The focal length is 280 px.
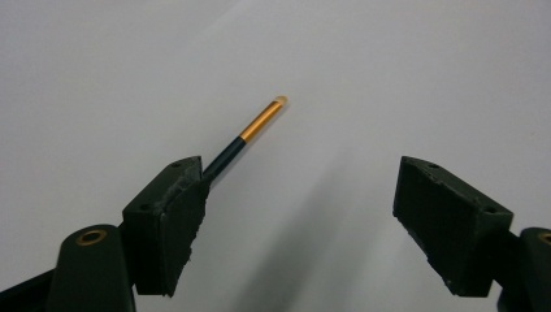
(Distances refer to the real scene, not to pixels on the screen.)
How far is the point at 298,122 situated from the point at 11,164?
17.8 centimetres

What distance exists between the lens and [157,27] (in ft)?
0.742

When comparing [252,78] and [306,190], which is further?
[252,78]

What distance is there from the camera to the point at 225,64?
0.684 feet

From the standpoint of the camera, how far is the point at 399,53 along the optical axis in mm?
214

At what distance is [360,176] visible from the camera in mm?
169

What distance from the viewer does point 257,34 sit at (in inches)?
8.78

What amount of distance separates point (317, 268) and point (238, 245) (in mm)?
43

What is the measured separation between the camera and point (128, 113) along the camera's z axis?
7.42 inches

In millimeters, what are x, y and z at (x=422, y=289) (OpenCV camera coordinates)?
(74, 67, 140)

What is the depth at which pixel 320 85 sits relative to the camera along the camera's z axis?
200mm

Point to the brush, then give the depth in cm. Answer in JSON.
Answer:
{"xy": [251, 133], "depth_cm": 17.6}

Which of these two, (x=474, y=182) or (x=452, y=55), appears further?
(x=452, y=55)

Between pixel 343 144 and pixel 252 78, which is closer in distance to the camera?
pixel 343 144

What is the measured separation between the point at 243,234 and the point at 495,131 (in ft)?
0.571

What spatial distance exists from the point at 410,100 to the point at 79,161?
21.8cm

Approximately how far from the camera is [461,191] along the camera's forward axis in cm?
7.4

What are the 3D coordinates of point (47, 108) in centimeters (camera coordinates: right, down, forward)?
(-15.5, -3.2, 19.0)
